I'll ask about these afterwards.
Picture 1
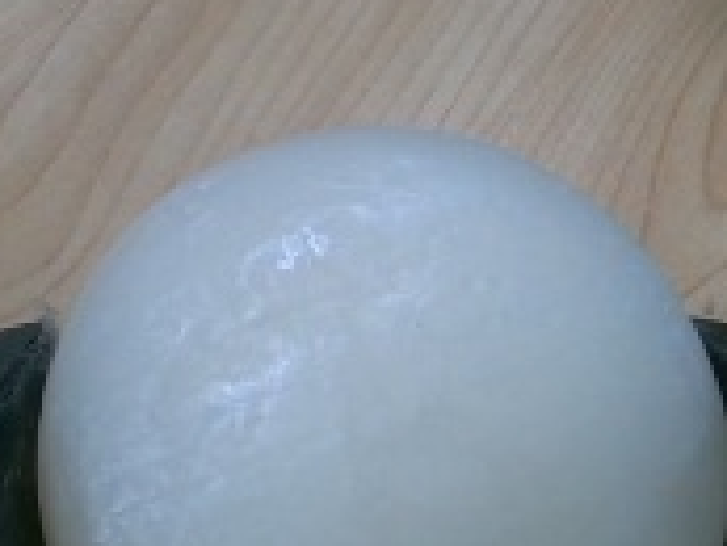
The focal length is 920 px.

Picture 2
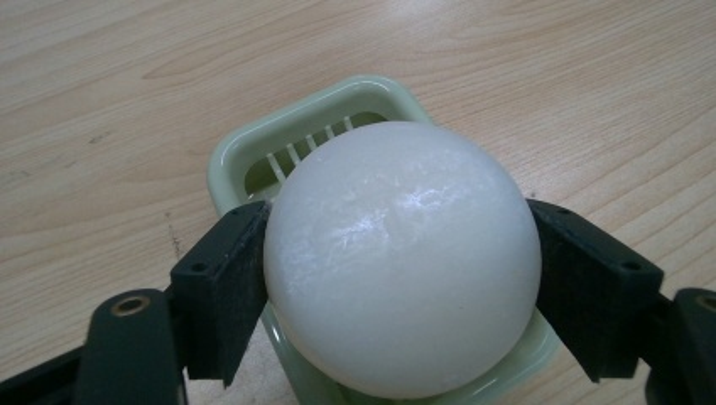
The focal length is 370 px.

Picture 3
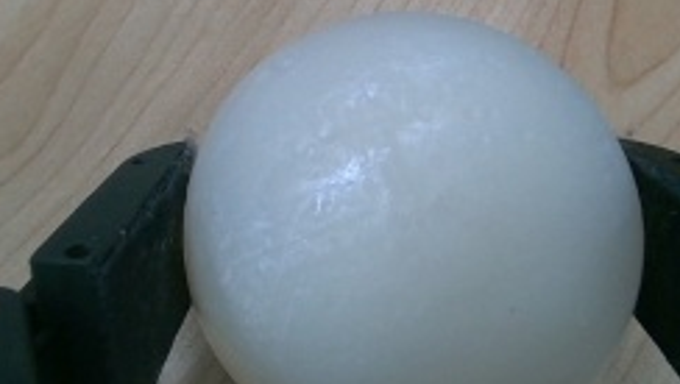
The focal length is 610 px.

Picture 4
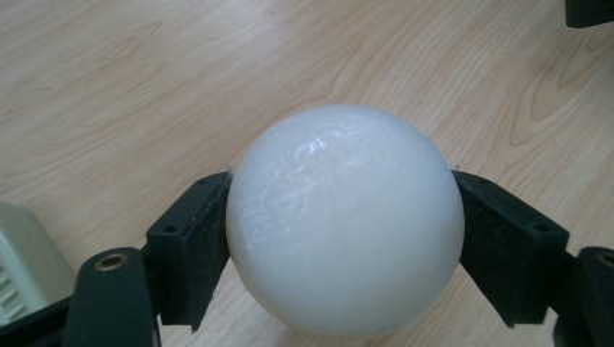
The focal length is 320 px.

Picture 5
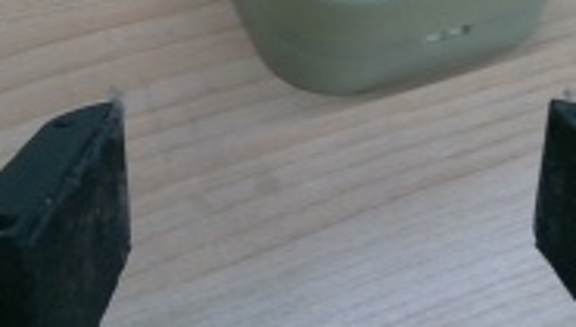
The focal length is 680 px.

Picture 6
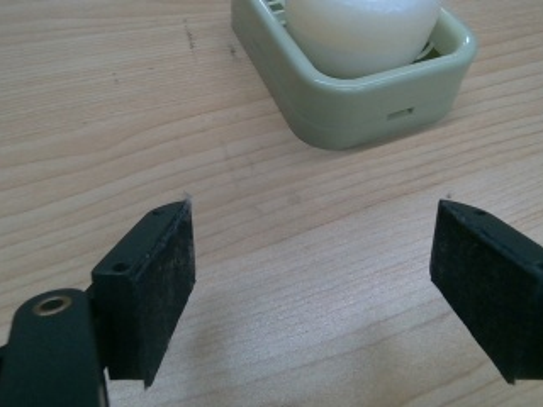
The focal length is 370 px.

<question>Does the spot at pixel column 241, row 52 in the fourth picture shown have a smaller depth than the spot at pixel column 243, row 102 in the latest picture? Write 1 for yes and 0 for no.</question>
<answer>0</answer>
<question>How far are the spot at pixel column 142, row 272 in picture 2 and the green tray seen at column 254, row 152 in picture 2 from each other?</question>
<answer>0.070 m</answer>
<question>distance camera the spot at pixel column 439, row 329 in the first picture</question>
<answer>0.074 m</answer>
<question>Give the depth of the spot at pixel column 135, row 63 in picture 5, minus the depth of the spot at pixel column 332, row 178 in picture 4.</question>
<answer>0.103 m</answer>
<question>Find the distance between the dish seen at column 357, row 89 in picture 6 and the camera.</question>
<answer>0.142 m</answer>
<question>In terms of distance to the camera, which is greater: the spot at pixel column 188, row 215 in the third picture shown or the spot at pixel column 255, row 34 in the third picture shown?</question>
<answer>the spot at pixel column 255, row 34 in the third picture shown</answer>
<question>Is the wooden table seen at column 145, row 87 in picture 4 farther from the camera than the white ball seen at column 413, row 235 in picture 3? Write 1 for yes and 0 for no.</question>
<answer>1</answer>
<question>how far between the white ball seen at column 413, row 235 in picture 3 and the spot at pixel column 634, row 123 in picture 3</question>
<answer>0.077 m</answer>
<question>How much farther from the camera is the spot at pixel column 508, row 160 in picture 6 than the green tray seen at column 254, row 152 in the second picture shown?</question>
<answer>0.023 m</answer>
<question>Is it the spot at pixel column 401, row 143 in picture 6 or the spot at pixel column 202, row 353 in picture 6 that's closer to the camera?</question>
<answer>the spot at pixel column 202, row 353 in picture 6</answer>
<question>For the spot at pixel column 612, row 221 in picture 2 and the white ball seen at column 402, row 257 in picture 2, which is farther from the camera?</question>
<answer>the spot at pixel column 612, row 221 in picture 2</answer>
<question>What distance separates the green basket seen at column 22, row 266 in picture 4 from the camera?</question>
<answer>0.145 m</answer>
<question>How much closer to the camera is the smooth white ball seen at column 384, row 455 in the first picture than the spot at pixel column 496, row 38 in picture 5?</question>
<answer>0.114 m</answer>
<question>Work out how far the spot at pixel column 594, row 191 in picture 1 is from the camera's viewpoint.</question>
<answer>0.179 m</answer>
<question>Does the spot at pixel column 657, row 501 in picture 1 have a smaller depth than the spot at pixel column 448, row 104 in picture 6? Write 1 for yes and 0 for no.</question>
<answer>1</answer>
